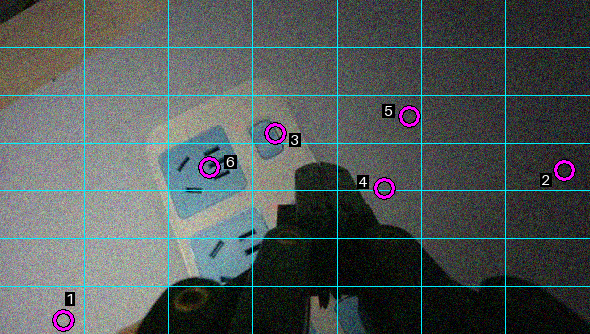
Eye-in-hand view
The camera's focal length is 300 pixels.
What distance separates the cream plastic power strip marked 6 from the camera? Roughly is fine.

about 14 cm

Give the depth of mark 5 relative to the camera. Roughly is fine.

about 17 cm

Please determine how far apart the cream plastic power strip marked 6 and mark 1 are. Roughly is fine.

about 12 cm

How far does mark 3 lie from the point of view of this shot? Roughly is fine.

about 14 cm

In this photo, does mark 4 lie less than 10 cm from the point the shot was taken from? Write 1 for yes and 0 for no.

0

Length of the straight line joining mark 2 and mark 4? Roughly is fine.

about 9 cm

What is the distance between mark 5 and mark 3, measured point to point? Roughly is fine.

about 8 cm

